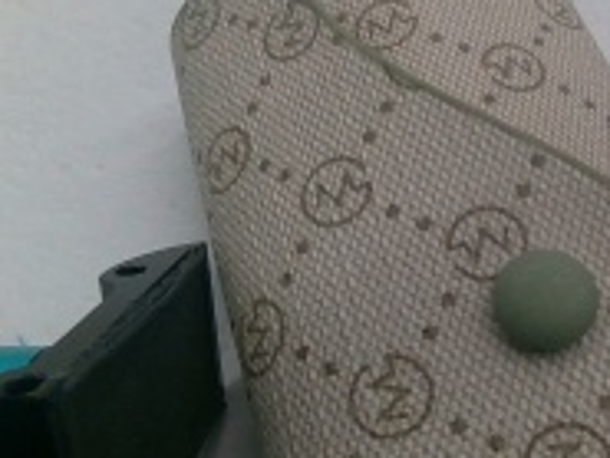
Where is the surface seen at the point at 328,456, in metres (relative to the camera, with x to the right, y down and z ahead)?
(0.002, 0.022, 0.068)

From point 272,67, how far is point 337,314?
0.04m

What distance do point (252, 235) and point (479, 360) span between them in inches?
1.24

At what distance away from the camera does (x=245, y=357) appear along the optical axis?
3.20 inches

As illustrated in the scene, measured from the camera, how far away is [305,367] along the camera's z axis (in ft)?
0.24

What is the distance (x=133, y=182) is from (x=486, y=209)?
6.8 centimetres

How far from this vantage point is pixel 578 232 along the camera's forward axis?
7.0 centimetres

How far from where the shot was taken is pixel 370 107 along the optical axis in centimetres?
8.3

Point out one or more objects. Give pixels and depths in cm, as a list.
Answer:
- key pouch [512, 324]: 6.5 cm

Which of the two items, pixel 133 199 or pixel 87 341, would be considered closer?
pixel 87 341

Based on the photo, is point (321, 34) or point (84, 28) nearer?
point (321, 34)

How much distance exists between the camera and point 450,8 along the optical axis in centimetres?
9.5

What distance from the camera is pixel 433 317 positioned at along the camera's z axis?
0.226 feet

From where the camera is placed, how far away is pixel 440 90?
8.3cm

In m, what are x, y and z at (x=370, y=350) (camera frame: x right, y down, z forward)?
(0.007, 0.012, 0.070)

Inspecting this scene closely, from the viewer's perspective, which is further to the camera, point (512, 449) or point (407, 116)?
point (407, 116)

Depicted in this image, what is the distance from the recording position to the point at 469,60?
90mm

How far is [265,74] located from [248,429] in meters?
0.05
